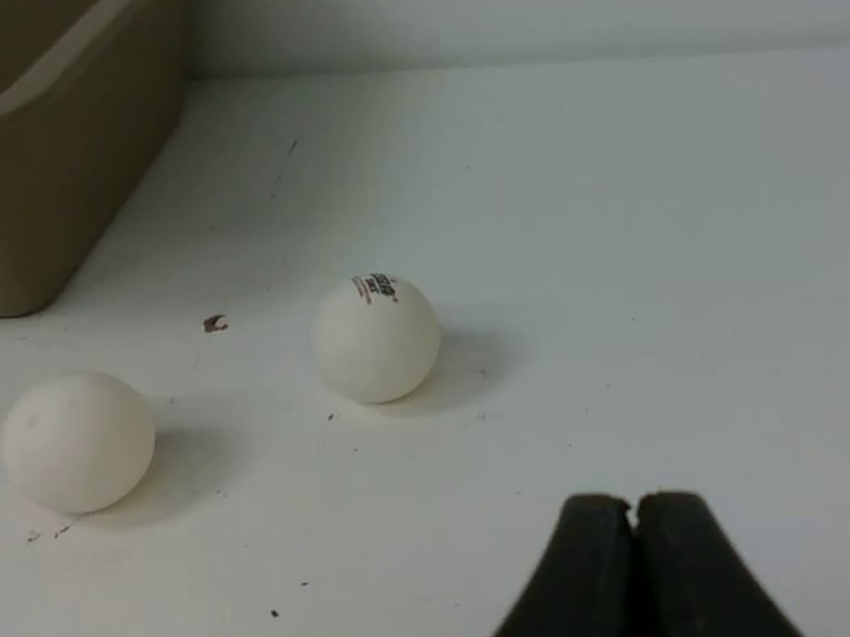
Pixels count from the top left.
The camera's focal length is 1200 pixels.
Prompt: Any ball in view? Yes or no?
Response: Yes.

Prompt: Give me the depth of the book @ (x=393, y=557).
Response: I don't see a book.

